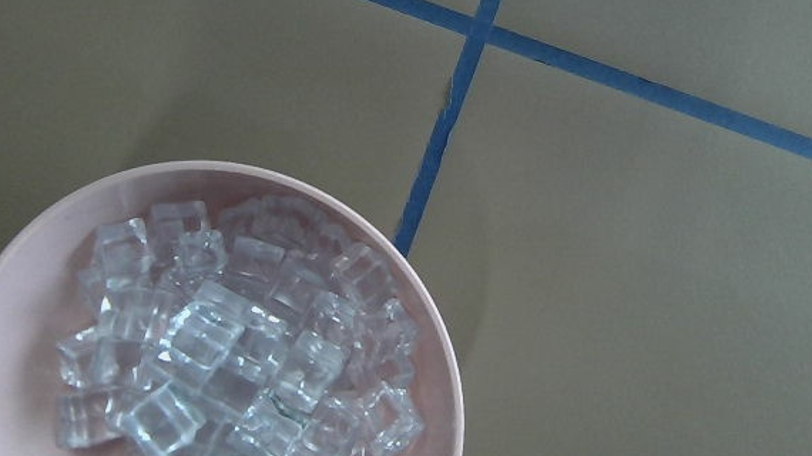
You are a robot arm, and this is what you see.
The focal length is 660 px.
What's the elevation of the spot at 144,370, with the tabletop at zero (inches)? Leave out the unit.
2.4
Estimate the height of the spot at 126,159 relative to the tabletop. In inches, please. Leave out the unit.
0.0
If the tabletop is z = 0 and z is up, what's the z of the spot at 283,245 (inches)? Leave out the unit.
1.9
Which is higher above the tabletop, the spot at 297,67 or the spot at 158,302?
spot at 158,302
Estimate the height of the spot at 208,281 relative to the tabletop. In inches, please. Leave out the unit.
2.2
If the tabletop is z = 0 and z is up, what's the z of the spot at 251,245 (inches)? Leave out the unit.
1.9
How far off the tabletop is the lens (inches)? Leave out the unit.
13.6
